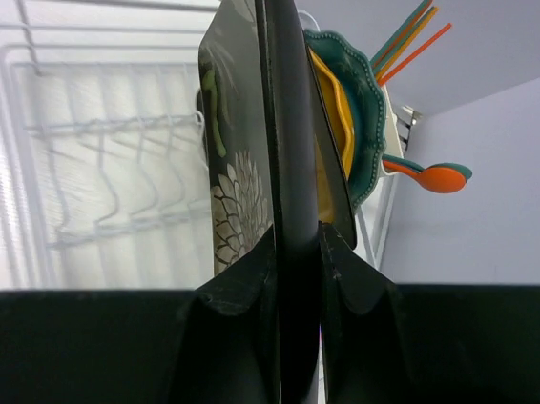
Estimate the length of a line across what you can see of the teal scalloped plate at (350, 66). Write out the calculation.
Real size ≈ 14.2 cm
Opposite edges: (335, 32), (376, 182)
Size in the image = sqrt((376 - 335)^2 + (182 - 32)^2) = 156 px
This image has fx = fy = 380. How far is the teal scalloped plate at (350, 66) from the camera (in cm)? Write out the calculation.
Distance from the camera = focal length * real size / size in the image = 380 * 14.2 / 156 = 34.6 cm
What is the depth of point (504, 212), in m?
0.465
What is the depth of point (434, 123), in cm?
63.8
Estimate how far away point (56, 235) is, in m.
0.354
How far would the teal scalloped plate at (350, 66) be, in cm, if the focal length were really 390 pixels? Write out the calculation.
Distance from the camera = focal length * real size / size in the image = 390 * 14.2 / 156 = 35.5 cm
